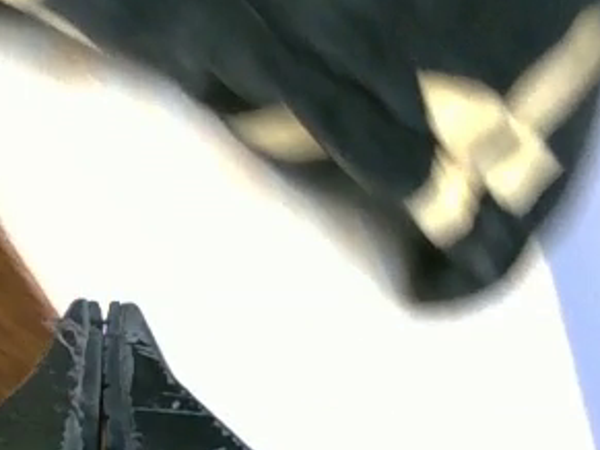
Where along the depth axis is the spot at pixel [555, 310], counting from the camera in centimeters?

The spot at pixel [555, 310] lies at roughly 84.7 cm from the camera.

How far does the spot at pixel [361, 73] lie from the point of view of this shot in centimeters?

Relative to the camera, the spot at pixel [361, 73] sits at a depth of 46.0 cm.

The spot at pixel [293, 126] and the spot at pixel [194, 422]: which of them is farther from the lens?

Between the spot at pixel [194, 422] and the spot at pixel [293, 126], the one that lies farther from the camera is the spot at pixel [293, 126].

